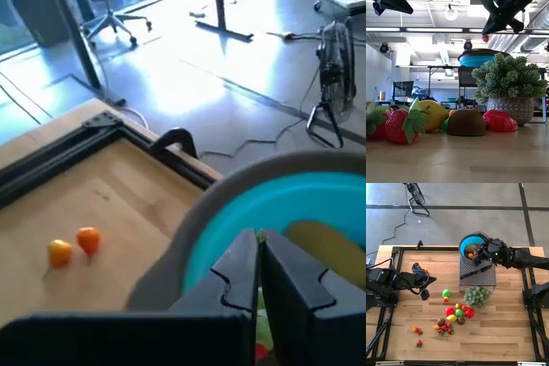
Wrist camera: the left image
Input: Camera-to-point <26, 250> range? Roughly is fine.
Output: Looks like 0.5 meters.
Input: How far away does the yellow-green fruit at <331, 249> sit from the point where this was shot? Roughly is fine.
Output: Maybe 0.2 meters.
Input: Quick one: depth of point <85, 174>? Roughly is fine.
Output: Approximately 0.6 meters.
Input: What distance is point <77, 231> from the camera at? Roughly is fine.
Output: Approximately 0.5 meters.
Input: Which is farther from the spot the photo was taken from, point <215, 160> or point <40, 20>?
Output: That's point <40, 20>.
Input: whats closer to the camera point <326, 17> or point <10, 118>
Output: It looks like point <10, 118> is nearer.
